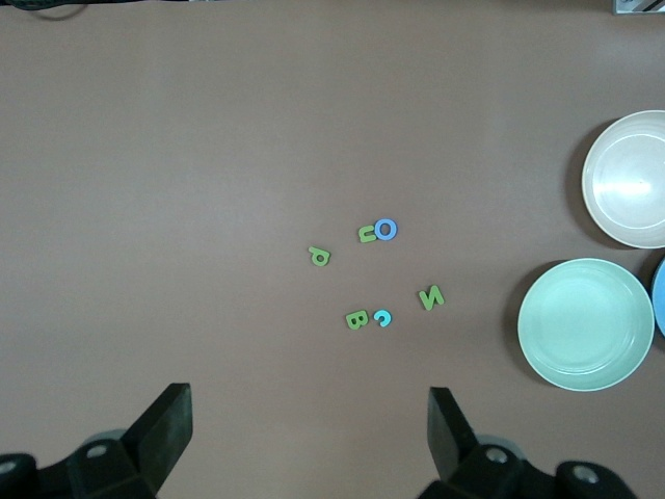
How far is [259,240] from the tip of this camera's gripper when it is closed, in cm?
47.4

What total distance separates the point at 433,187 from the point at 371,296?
0.625ft

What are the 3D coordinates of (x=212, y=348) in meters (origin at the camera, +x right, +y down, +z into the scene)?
(-0.192, 0.148, 0.628)

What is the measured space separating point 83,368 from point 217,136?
423 millimetres

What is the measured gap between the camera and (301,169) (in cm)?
61.2

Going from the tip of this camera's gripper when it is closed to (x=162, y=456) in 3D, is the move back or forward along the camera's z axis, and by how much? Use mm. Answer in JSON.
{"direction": "back", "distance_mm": 39}

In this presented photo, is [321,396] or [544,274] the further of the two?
[321,396]

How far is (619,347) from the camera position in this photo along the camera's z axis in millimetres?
602

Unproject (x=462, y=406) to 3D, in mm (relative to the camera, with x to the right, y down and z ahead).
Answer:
(197, 238, 622)

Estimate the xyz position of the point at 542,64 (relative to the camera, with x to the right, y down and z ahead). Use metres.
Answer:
(0.309, -0.282, 0.596)

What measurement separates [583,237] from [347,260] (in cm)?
35.9

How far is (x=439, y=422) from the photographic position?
5.27 inches

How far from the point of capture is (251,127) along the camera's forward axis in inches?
24.03

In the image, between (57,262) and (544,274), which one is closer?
(544,274)

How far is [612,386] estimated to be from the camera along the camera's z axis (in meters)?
0.61

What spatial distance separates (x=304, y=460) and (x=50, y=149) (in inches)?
24.70

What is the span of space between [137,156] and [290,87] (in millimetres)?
257

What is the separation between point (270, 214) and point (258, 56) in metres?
0.24

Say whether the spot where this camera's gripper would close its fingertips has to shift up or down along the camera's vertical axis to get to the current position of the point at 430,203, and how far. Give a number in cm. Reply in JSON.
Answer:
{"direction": "up", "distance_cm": 13.9}

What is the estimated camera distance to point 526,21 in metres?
0.59

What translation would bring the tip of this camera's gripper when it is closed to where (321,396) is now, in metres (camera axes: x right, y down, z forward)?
(-0.012, 0.160, 0.463)

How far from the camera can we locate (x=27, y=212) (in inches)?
24.60

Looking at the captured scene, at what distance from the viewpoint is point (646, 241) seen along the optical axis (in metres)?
0.59

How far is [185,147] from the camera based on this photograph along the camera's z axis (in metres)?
0.61
